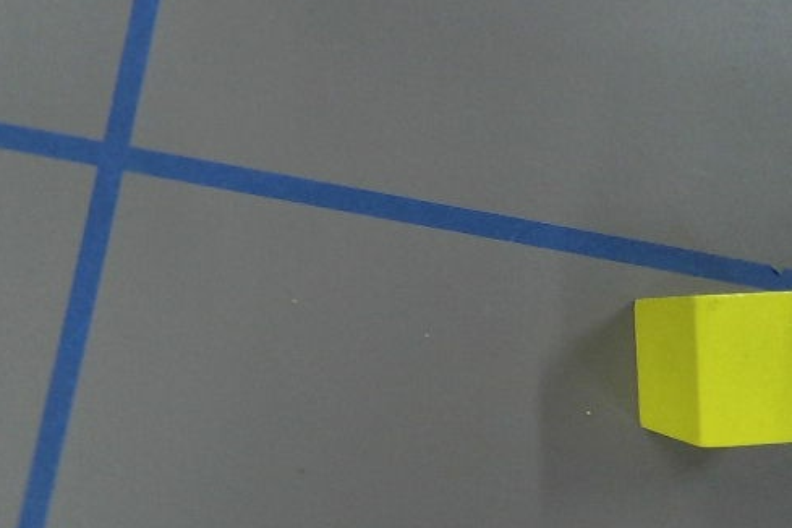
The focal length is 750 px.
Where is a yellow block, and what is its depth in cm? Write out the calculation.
Pixel: (736, 368)
Opposite edges: (733, 295), (742, 444)
Size in pixels = sqrt((742 - 733)**2 + (444 - 295)**2) = 149 px
True size ~ 5.0 cm
Distance = focal length * true size / size in pixels = 750 * 5.0 / 149 = 25.2 cm
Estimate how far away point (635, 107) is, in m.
0.304
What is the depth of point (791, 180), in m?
0.306
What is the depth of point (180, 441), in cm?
29.1
